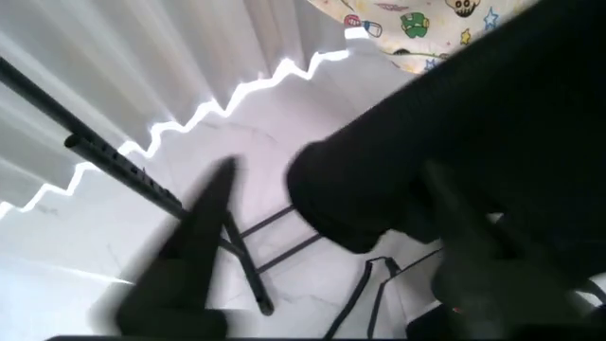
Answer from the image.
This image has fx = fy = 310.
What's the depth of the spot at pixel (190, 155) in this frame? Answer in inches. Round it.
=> About 50in
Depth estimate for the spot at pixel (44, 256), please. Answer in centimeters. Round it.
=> About 114cm
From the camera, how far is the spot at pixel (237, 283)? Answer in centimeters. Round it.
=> About 101cm
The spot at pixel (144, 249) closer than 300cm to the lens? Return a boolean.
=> True
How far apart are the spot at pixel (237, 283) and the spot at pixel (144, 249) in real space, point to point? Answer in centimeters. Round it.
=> About 37cm
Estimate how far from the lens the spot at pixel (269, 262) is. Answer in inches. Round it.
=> About 41in
